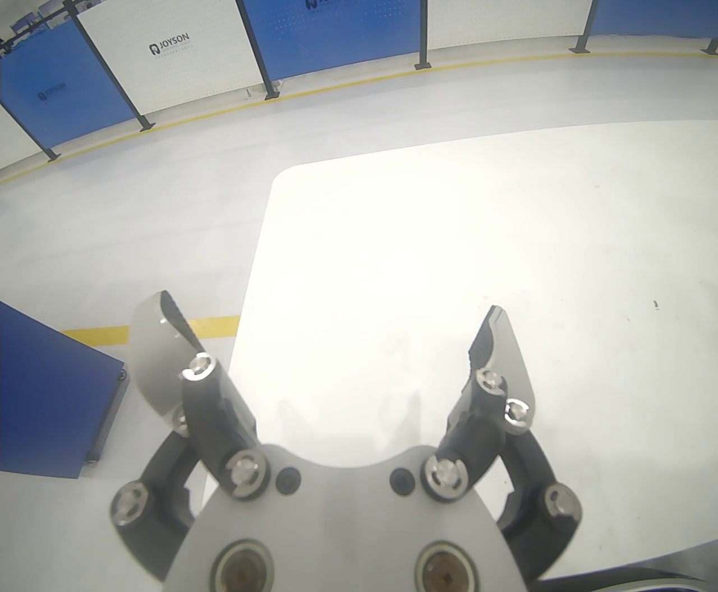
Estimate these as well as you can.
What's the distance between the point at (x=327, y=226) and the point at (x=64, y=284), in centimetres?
215.6 centimetres
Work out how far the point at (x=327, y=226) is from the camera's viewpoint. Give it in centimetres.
41.8 centimetres
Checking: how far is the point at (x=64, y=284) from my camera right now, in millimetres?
1613 millimetres
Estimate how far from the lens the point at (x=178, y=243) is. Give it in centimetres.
161.9 centimetres
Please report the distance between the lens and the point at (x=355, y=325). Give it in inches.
12.3 inches
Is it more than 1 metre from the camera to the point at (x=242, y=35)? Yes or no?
yes
